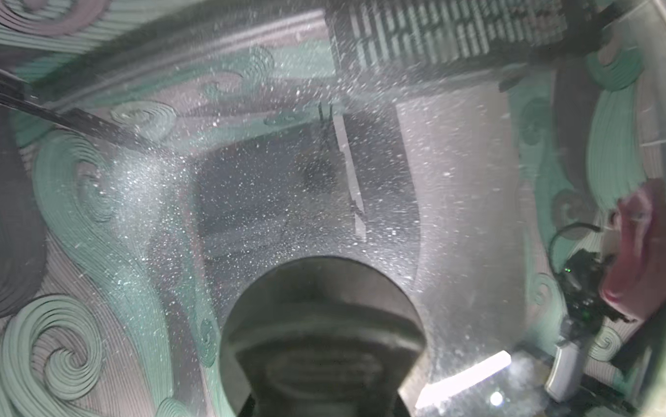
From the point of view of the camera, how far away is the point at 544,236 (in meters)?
0.14

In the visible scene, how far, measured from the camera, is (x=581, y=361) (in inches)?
5.05

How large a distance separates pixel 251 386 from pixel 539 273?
128 mm

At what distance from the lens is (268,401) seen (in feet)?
0.24

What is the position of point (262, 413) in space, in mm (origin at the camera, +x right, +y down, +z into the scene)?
(-16, 44, 74)

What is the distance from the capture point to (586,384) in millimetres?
124

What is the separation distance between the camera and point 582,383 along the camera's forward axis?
12.5cm

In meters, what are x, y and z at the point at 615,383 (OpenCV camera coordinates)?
(0.100, 0.058, 0.118)

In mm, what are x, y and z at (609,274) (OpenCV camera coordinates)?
(103, 23, 125)

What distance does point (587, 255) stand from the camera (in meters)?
0.13

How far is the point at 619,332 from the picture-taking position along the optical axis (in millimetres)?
121

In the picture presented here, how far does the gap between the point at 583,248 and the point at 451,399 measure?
79 millimetres

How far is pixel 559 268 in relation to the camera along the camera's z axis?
0.457 ft

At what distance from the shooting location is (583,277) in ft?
0.43
